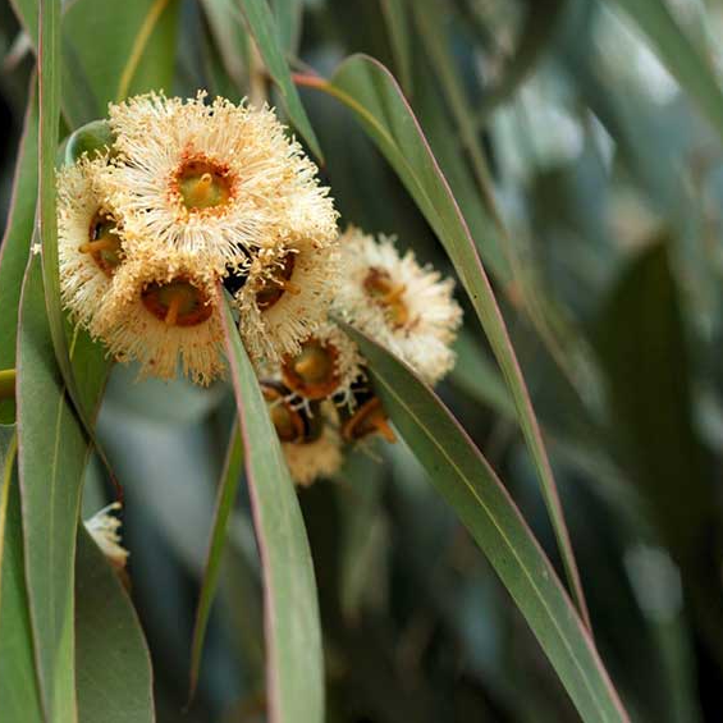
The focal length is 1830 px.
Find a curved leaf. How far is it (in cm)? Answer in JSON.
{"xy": [456, 243], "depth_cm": 26.2}
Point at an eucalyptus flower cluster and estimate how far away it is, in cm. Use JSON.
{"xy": [246, 254], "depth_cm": 26.2}
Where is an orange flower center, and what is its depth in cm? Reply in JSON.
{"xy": [178, 302], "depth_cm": 25.9}
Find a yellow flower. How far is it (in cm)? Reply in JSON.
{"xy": [204, 177], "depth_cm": 26.7}
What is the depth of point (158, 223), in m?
0.257
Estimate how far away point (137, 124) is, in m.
0.265
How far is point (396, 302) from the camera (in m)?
0.316
